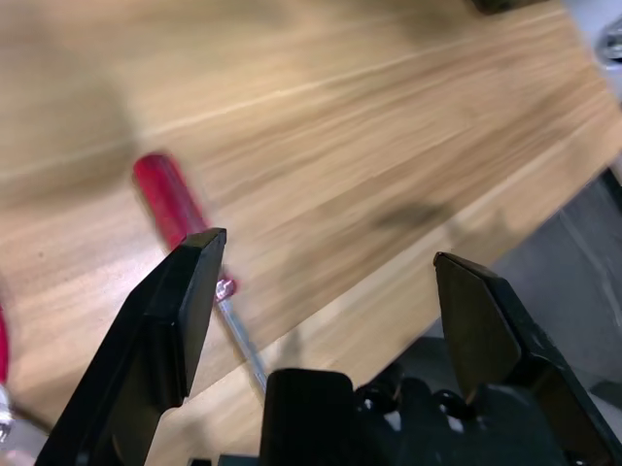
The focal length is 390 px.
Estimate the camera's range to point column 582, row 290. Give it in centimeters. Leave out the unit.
129.5

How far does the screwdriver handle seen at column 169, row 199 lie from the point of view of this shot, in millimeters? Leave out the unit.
206

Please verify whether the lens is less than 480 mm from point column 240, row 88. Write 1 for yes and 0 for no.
1

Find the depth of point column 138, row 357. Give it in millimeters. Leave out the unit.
76

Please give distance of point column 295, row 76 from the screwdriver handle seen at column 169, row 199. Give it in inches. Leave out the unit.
5.5

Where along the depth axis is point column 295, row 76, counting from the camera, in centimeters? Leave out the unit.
27.8

